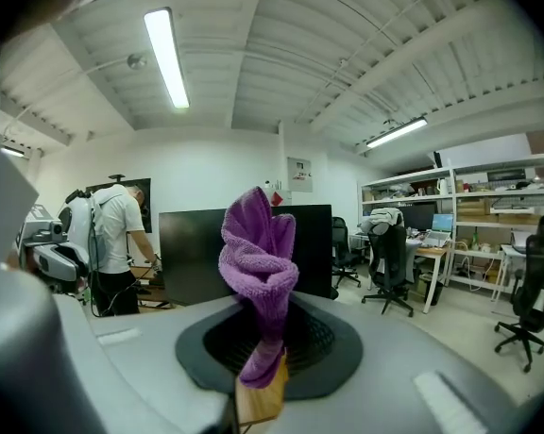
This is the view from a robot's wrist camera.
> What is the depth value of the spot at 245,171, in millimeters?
2094mm.
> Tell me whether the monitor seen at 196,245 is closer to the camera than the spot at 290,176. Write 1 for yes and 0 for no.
1
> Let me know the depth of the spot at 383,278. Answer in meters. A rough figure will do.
1.14m.
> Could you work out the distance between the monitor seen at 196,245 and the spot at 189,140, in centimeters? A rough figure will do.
214cm.
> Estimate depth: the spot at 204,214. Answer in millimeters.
408mm.
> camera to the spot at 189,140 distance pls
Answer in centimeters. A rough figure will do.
183cm.
